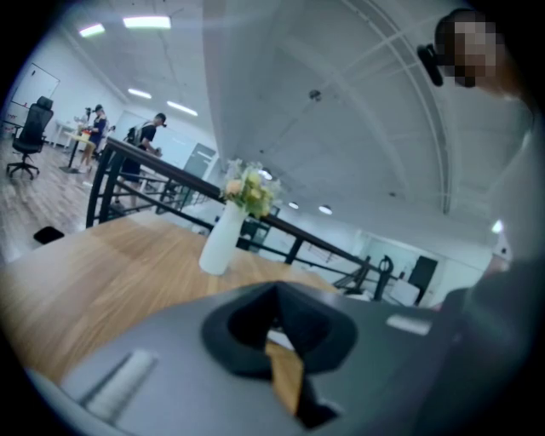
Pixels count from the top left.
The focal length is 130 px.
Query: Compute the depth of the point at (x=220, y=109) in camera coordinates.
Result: 169 cm
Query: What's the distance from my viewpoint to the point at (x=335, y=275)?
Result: 369 cm
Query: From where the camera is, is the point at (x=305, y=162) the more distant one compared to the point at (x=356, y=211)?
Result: nope
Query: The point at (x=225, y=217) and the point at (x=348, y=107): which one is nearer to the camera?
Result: the point at (x=225, y=217)
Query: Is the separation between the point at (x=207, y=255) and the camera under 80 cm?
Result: yep
